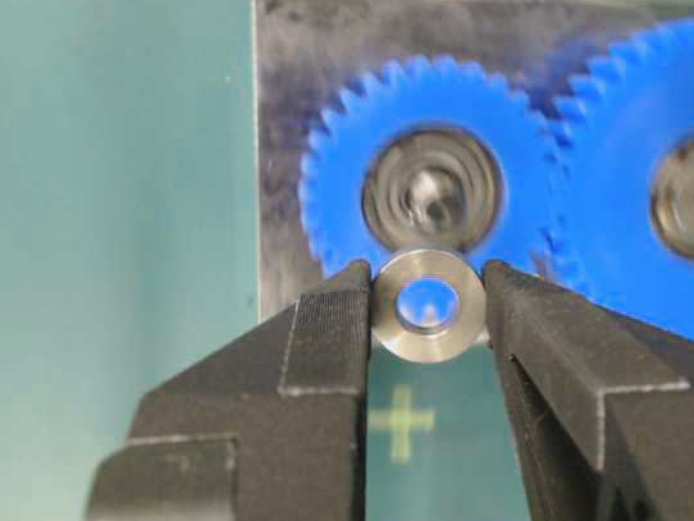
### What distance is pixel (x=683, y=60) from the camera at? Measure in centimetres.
~19.8 centimetres

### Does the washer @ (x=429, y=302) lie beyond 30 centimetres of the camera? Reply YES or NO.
NO

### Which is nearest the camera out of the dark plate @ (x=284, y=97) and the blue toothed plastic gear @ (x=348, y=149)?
The blue toothed plastic gear

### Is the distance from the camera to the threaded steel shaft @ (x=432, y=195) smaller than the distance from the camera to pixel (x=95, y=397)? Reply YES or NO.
YES

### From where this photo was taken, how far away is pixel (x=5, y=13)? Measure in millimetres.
~251 millimetres

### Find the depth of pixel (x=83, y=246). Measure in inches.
~10.6 inches

